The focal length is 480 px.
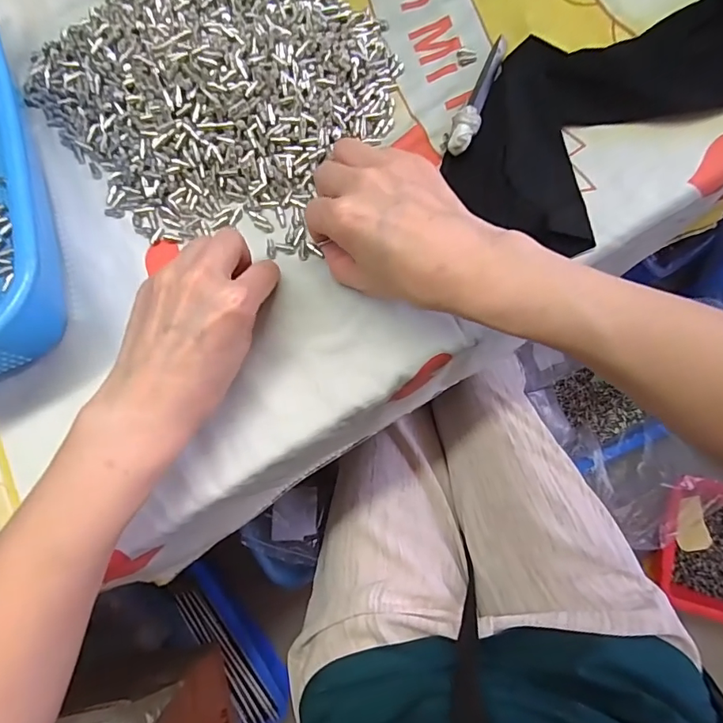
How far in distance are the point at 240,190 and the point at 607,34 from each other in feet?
0.912

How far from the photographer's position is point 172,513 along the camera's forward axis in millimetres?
275

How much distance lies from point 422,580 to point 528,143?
0.363 m

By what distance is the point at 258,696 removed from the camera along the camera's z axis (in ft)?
2.697

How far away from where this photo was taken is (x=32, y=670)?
209mm

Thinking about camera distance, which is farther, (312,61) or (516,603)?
(516,603)

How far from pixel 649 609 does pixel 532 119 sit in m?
0.379

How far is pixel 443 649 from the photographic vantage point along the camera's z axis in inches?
15.36

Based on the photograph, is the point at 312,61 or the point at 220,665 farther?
the point at 220,665

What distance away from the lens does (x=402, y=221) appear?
0.238m

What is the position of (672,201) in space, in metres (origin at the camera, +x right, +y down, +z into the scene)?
(0.199, -0.103, 0.308)

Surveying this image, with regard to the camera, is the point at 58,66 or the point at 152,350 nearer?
the point at 152,350

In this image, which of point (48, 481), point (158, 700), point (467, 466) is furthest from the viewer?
point (158, 700)

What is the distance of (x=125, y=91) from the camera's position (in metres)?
0.331

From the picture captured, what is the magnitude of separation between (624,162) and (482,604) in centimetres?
38.4

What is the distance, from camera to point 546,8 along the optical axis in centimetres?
34.8

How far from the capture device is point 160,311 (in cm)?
23.6

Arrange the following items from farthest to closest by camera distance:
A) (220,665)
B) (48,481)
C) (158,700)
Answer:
(220,665) > (158,700) > (48,481)

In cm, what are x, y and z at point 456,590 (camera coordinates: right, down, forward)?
(8.8, 21.3, 44.6)

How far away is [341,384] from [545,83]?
24.3 centimetres

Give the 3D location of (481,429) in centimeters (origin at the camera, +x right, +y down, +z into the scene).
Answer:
(12.1, 6.8, 48.4)

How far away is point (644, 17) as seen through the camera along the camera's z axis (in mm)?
334

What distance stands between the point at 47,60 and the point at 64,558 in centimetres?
35.7
